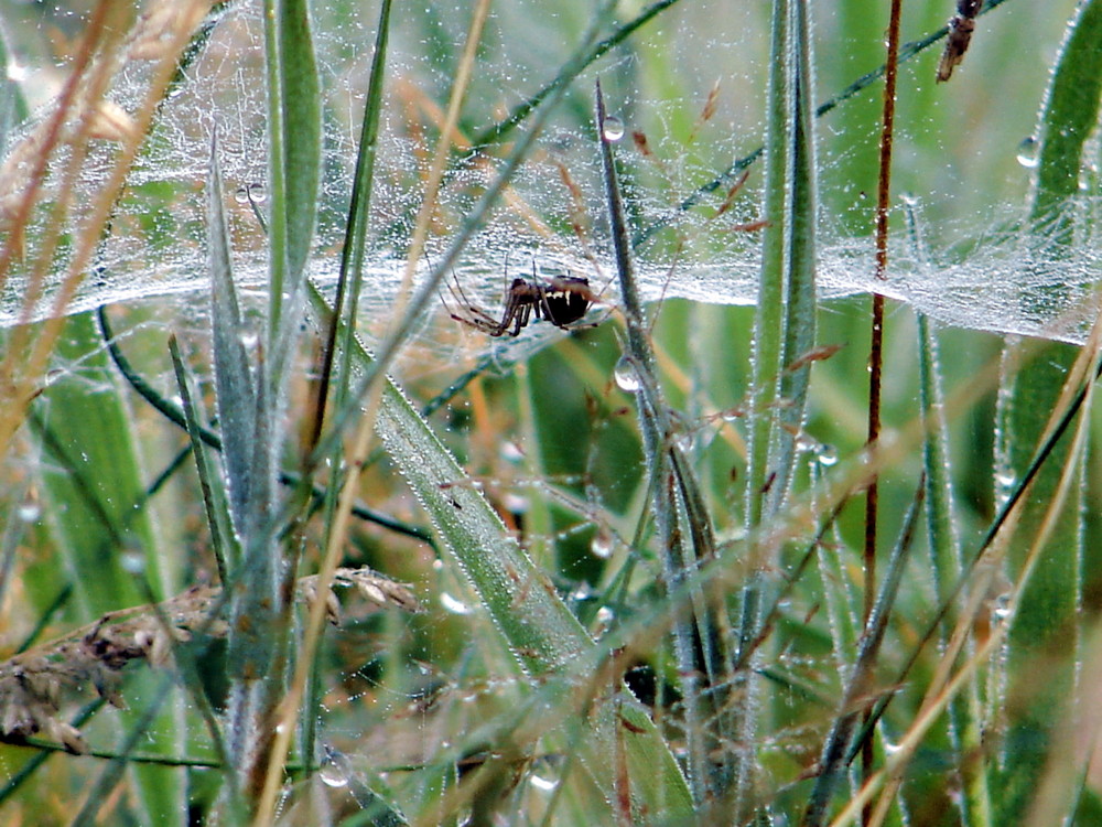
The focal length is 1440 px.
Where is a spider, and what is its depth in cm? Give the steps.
Position in the image: (529, 301)
Endpoints: (451, 314), (594, 297)
Apparent span = √((594 − 451)² + (314 − 297)²) = 144 px
Actual span ≈ 1.2 cm
Distance from the camera = focal length × actual span ÷ apparent span = 1440 × 1.2 ÷ 144 = 12.0 cm
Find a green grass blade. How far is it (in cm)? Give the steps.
Position in the image: (230, 356)
Endpoints: (211, 145), (234, 568)
Apparent span = √((234 − 211)² + (568 − 145)²) = 424 px
Actual span ≈ 2.5 cm
Distance from the camera = focal length × actual span ÷ apparent span = 1440 × 2.5 ÷ 424 = 8.5 cm
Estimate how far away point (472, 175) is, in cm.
14.5
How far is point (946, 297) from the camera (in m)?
0.132
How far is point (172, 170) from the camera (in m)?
0.141
